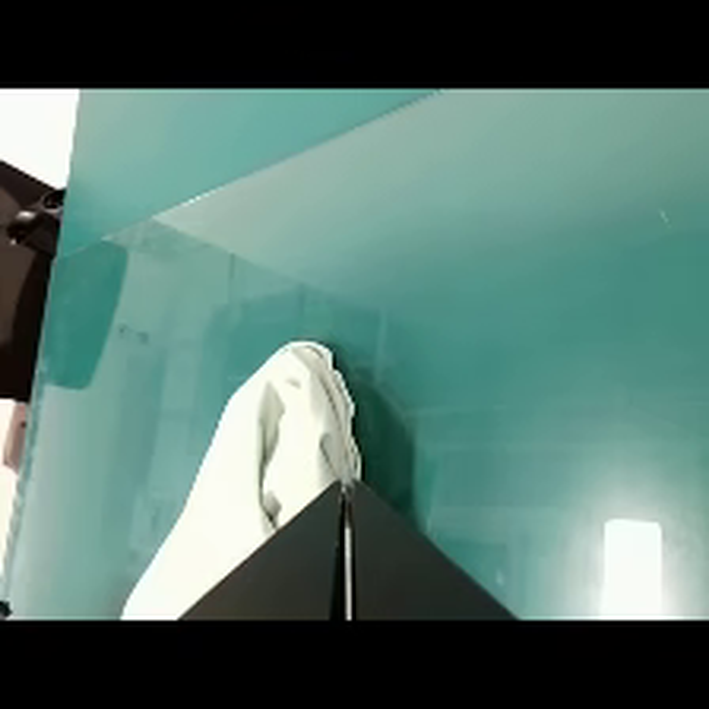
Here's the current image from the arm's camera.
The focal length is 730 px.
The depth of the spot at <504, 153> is 19.5 in.
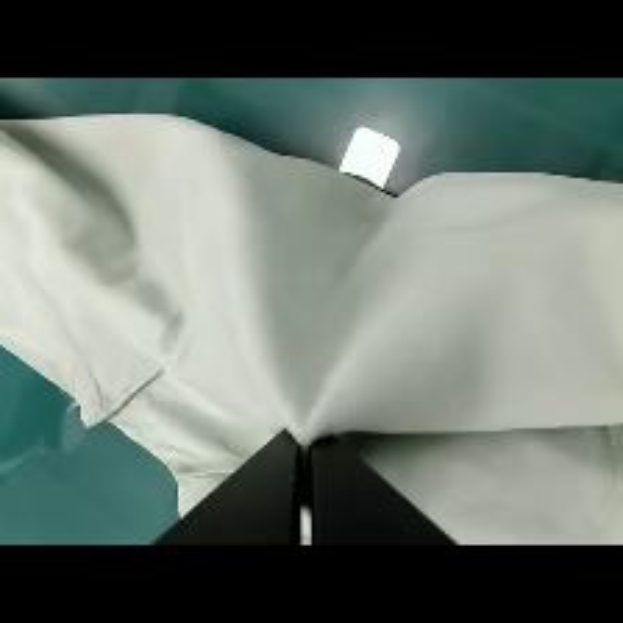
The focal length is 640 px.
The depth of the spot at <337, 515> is 4.6 in.
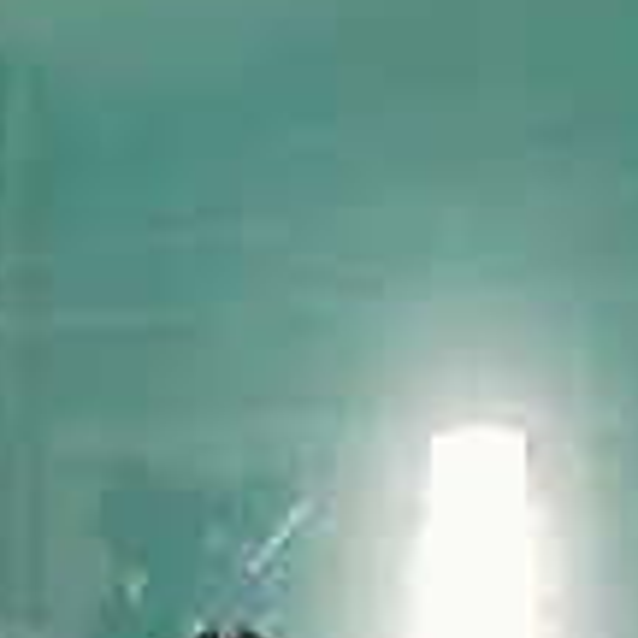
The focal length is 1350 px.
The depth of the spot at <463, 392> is 15.8 in.
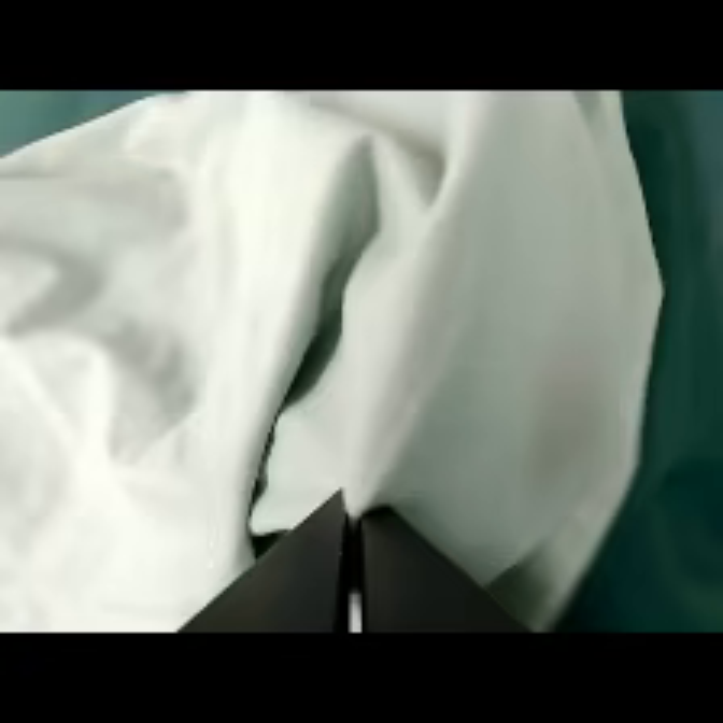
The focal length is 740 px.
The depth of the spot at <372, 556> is 5.2 in.
